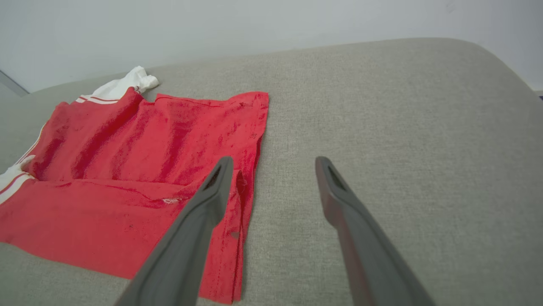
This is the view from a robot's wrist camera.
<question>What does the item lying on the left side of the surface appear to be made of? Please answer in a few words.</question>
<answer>Soft fabric.</answer>
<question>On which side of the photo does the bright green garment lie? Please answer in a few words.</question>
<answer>The garment is red, on the left.</answer>
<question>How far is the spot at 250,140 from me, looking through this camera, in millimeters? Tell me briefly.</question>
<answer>Estimated at 240 millimetres.</answer>
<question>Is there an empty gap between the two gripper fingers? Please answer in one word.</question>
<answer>Yes</answer>
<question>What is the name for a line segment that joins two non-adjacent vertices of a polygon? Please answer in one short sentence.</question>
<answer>It is called a diagonal.</answer>
